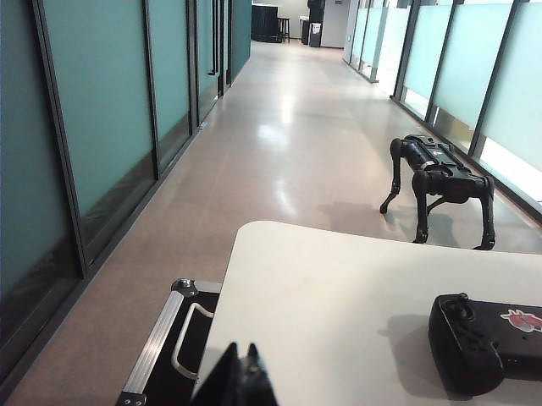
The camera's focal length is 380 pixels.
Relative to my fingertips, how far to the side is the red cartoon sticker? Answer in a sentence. That's 273 mm right.
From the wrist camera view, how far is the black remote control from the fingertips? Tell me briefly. Around 357 mm, I'd say.
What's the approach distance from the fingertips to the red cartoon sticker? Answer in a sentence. That'd be 238 mm.
